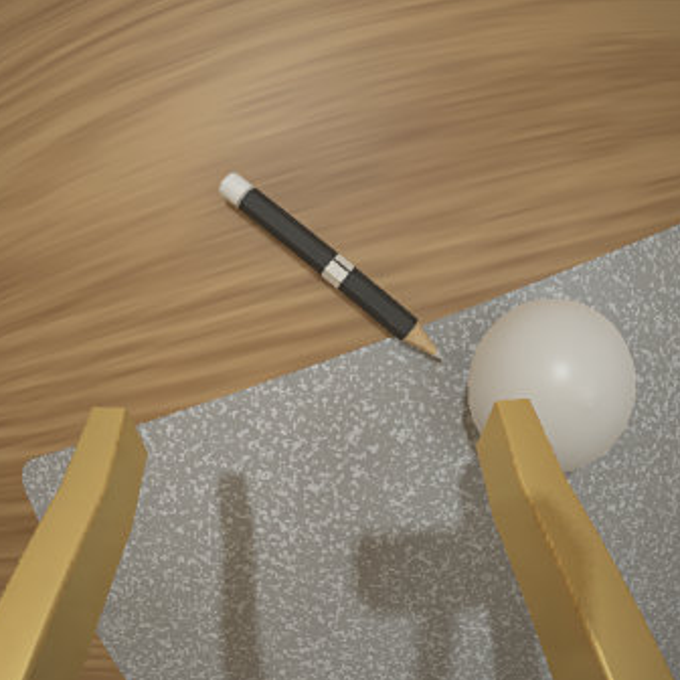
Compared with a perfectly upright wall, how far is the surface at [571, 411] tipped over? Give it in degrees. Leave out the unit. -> 79
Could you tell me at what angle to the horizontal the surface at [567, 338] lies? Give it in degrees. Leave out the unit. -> 39
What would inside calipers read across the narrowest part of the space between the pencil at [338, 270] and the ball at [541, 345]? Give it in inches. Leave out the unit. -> 0.5
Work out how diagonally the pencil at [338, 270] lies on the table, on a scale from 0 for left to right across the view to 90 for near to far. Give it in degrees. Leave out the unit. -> 40
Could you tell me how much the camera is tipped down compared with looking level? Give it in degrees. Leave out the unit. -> 86
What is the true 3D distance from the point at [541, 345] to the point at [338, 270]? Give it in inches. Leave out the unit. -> 2.9
